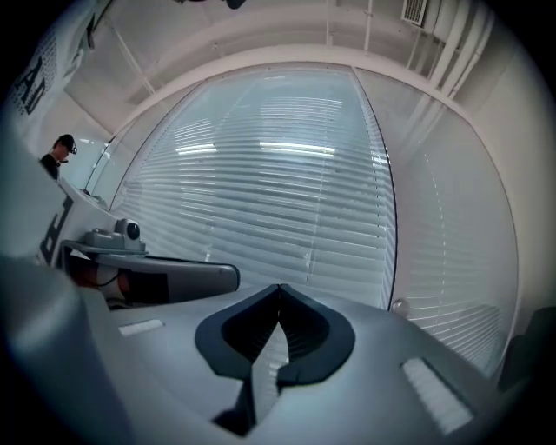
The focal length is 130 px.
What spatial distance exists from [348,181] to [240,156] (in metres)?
0.303

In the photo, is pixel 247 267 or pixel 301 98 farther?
pixel 301 98

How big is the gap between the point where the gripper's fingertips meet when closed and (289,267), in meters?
0.154

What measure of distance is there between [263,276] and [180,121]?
0.868 m

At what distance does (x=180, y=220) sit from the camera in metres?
0.320

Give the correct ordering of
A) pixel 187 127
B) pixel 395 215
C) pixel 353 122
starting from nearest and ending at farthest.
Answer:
pixel 395 215
pixel 353 122
pixel 187 127

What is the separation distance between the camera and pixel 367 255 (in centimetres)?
23.5

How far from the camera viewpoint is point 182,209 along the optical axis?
33.1 cm

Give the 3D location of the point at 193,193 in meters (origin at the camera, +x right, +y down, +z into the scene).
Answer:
(-0.250, -0.077, 0.341)

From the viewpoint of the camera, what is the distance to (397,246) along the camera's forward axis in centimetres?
20.8

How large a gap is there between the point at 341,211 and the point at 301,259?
135 millimetres

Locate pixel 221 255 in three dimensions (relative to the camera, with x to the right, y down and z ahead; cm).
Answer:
(-12.7, 8.1, 27.5)

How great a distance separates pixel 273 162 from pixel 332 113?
0.980ft

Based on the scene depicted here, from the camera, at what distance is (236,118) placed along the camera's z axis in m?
0.425

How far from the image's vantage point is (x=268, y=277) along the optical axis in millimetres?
250

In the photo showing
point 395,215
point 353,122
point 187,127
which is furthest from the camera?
point 187,127

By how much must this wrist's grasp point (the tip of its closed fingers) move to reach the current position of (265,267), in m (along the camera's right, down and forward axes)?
(-0.021, 0.044, 0.151)

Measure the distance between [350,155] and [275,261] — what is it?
0.327 metres

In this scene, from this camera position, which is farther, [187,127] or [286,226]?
[187,127]

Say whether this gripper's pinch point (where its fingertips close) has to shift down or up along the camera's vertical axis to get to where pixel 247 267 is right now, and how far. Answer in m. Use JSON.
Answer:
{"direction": "down", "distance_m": 0.046}

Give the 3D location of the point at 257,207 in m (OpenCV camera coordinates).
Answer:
(-0.049, -0.029, 0.300)

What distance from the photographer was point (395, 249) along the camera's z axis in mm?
211

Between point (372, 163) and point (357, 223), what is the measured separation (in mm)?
175

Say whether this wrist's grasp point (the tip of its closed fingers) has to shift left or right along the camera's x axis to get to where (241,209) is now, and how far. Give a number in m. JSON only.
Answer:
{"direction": "left", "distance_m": 0.083}

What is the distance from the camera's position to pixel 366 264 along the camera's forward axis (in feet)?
0.756

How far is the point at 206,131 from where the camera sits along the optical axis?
0.430m

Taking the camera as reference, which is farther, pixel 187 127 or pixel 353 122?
pixel 187 127
